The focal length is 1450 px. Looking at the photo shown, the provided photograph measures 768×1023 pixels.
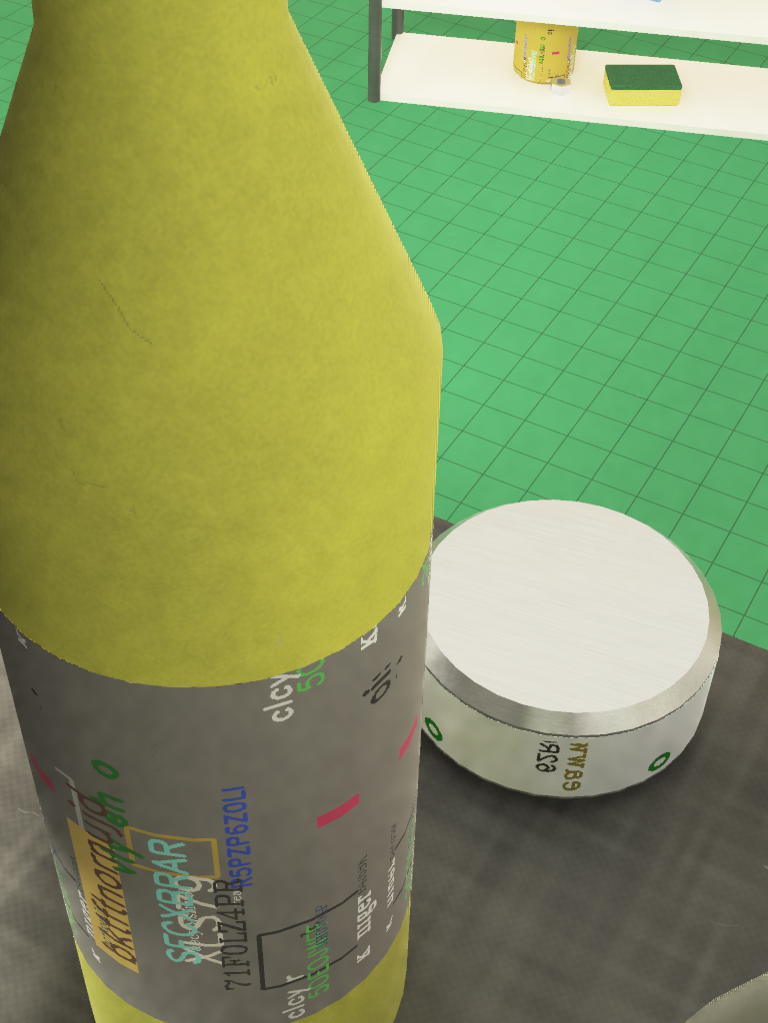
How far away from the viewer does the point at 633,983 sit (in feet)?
1.134

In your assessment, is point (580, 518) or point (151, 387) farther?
point (580, 518)

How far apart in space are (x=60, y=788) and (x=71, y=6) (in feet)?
0.448

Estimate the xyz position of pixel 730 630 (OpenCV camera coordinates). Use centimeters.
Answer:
(30.8, 10.6, 129.0)

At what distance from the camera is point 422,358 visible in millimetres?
209

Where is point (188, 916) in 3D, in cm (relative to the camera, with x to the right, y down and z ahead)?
(-3.5, 7.3, 26.3)

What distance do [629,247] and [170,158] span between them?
1606 millimetres

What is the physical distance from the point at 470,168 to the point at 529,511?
1.504 metres

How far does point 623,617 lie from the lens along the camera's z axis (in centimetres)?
38.3

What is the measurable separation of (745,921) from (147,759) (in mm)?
191

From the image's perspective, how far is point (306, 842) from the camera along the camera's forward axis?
9.94 inches

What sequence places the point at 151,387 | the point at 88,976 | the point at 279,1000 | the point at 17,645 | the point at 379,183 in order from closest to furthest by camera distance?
1. the point at 151,387
2. the point at 17,645
3. the point at 279,1000
4. the point at 88,976
5. the point at 379,183

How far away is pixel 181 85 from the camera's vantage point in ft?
0.567

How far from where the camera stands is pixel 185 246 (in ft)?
0.589

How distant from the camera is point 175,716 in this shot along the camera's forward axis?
221 mm

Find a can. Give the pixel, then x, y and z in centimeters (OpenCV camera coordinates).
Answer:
(565, 648), at (4.7, 3.6, 37.5)

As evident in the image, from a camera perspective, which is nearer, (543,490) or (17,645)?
(17,645)

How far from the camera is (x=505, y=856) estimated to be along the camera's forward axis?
14.58 inches
